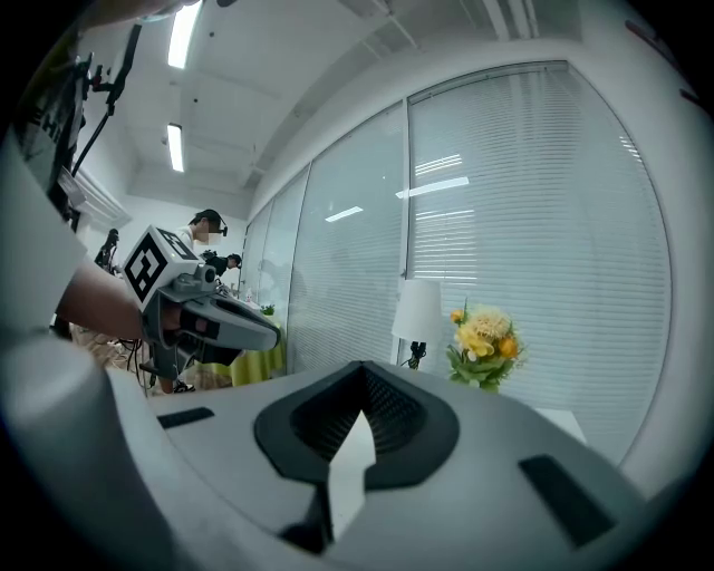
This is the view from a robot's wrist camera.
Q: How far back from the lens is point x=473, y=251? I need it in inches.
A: about 21 in
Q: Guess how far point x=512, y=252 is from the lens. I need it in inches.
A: about 17 in
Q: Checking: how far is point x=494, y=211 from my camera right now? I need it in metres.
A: about 0.47 m
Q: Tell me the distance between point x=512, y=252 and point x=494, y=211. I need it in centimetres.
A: about 16 cm
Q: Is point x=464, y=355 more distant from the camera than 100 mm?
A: yes
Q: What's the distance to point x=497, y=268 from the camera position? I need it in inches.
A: about 18 in
